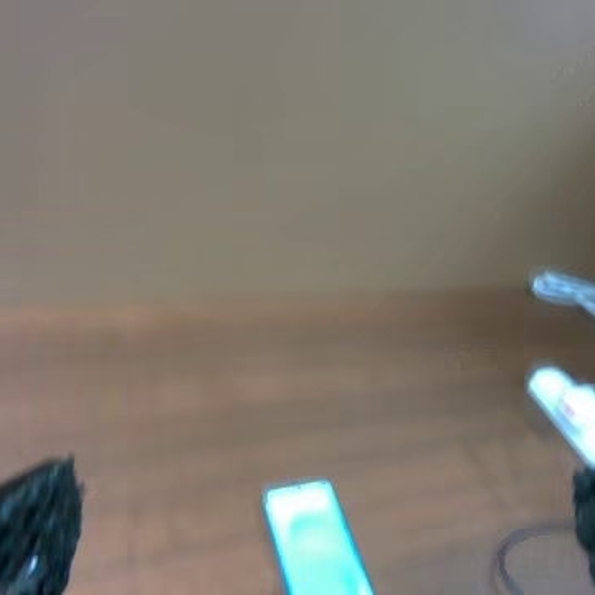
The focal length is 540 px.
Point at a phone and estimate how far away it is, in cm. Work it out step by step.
Location: (323, 567)
Edge pixels: (278, 554), (349, 532)
Apparent size = √((349 - 278)² + (554 - 532)²) = 74 px
Actual size ≈ 6.7 cm
Distance from the camera = focal length · actual size / apparent size = 540 · 6.7 / 74 = 48.9 cm
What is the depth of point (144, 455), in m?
0.504
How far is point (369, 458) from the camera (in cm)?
57.0
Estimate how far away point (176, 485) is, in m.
0.489
